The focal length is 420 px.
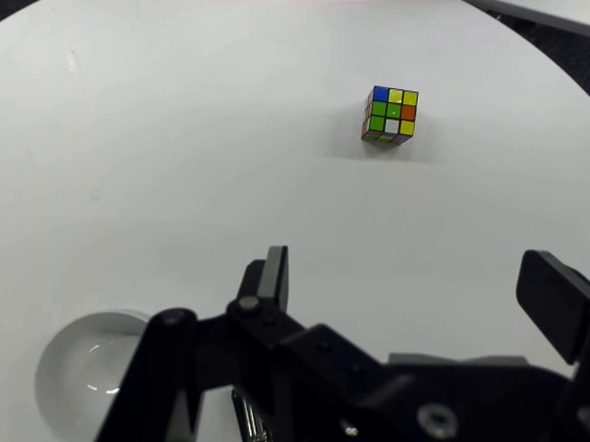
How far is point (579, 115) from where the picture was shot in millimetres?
545

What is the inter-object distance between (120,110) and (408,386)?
0.542 meters

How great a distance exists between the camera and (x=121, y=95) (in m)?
0.533

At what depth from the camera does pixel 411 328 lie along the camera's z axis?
53.7cm

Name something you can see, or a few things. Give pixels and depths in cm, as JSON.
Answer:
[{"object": "white table", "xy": [201, 184], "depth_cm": 53.4}]

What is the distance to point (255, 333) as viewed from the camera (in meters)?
0.104

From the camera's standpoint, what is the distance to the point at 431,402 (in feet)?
0.235

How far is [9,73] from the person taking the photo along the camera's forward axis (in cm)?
53.1

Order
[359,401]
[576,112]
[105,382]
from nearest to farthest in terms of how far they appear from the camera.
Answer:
[359,401] → [105,382] → [576,112]

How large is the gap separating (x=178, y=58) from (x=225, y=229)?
22.3 centimetres

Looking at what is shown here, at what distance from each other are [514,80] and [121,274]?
56.4 centimetres

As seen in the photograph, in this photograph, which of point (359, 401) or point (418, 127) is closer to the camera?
point (359, 401)

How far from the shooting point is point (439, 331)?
1.765 ft

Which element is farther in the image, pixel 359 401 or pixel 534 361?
pixel 534 361

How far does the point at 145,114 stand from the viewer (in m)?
0.534

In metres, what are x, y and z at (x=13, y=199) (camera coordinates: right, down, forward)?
(-0.344, -0.027, 0.530)

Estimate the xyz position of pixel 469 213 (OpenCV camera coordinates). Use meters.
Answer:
(0.229, -0.009, 0.541)

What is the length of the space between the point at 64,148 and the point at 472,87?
52.4 cm
